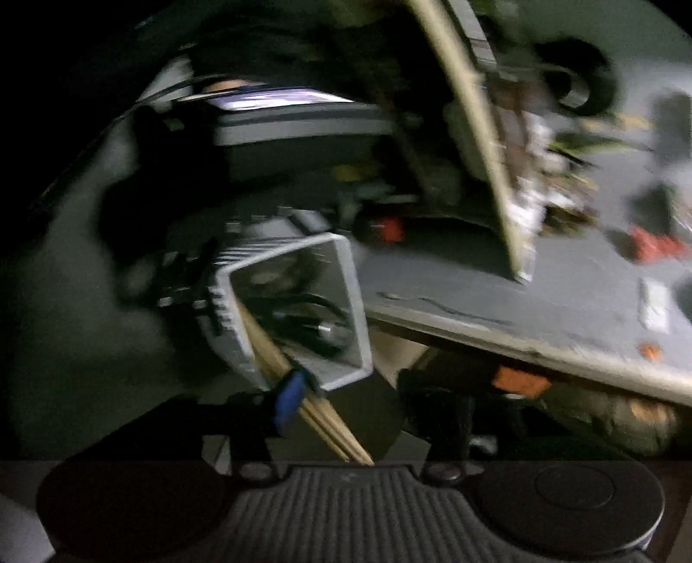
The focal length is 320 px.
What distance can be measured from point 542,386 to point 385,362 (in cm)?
89.1

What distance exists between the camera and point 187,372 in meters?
0.298

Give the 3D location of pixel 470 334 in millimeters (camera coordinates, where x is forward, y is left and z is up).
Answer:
(1038, -404, -106)

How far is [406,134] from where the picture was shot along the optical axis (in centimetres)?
101.2

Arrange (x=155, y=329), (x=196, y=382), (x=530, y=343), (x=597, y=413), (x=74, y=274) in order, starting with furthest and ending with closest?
(x=597, y=413) → (x=530, y=343) → (x=196, y=382) → (x=155, y=329) → (x=74, y=274)

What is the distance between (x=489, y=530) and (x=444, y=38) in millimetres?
793

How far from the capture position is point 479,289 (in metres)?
1.097

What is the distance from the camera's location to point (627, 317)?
0.733m

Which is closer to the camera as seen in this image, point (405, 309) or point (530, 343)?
point (530, 343)

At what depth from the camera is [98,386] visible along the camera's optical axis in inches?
9.01

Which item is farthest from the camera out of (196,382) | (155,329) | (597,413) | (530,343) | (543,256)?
(597,413)

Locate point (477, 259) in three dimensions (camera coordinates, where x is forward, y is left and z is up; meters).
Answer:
(1.178, -0.490, 0.169)

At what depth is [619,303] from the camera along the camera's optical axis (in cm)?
77.2

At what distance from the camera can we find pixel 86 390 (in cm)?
21.9

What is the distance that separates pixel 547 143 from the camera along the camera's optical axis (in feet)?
3.249

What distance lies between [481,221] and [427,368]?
42.00 inches

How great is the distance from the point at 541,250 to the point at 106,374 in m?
1.274

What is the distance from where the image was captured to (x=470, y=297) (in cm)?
110.0

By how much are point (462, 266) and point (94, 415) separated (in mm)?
1217

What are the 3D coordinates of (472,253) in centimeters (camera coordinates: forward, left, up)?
(120.5, -48.1, 19.5)

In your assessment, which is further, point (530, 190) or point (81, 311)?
point (530, 190)

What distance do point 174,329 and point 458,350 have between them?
41.66 inches

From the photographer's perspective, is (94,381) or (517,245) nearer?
(94,381)
